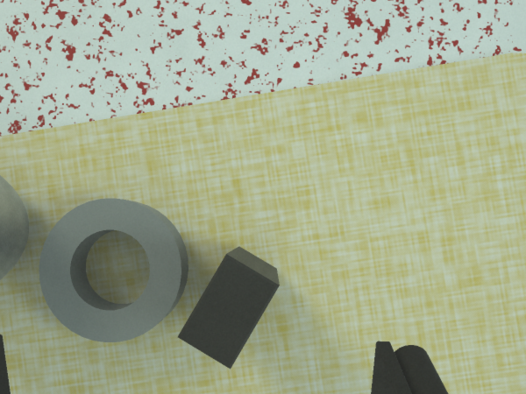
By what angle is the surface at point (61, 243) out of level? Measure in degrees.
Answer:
~0°
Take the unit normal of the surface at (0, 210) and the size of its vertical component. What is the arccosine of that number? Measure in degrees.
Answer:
~88°
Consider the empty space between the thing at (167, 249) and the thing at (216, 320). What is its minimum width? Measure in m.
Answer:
~0.011 m
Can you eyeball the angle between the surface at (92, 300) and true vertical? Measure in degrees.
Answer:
~1°
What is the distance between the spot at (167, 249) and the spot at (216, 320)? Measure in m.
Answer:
~0.062 m
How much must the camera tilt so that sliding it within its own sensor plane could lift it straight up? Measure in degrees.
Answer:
~87°
